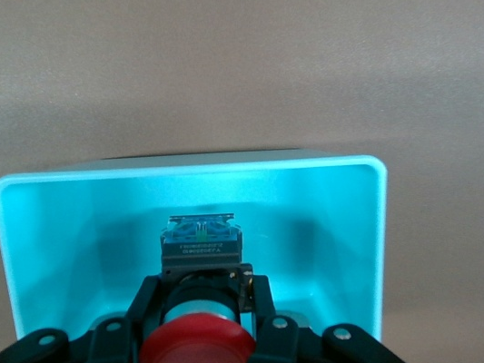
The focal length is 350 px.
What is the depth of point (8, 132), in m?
0.194
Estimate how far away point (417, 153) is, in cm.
20.4
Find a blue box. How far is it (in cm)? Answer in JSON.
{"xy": [82, 226], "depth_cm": 19.7}
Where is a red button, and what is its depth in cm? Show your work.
Location: (199, 344)
Opposite edges: (143, 344), (254, 344)
Apparent span = 254 - 143 = 111 px
Real span ~ 3.3 cm
Depth = focal length * real span / apparent span = 350 * 3.3 / 111 = 10.4 cm
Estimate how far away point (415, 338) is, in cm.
22.9
